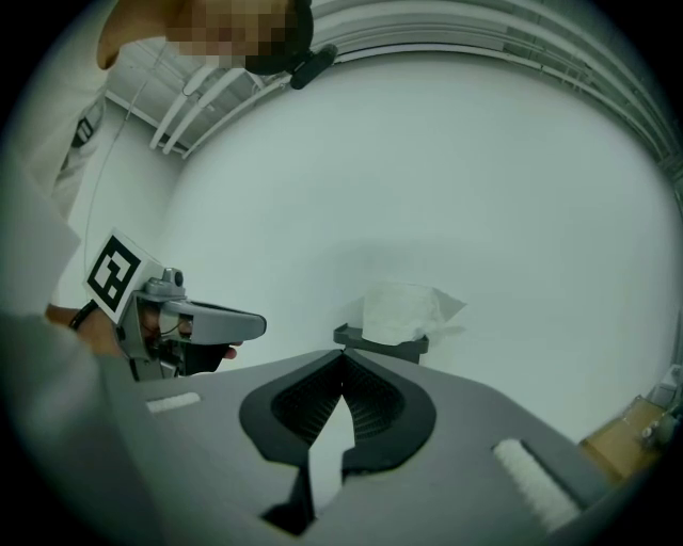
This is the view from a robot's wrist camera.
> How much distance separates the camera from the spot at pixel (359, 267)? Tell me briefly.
The spot at pixel (359, 267) lies at roughly 37.9 centimetres from the camera.
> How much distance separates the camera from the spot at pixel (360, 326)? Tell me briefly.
The spot at pixel (360, 326) lies at roughly 35.5 centimetres from the camera.
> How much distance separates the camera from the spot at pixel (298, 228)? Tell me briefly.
The spot at pixel (298, 228) lies at roughly 45.2 centimetres from the camera.
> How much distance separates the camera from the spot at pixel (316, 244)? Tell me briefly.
The spot at pixel (316, 244) lies at roughly 42.4 centimetres from the camera.
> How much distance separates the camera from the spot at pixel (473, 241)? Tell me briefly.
The spot at pixel (473, 241) lies at roughly 30.5 centimetres from the camera.
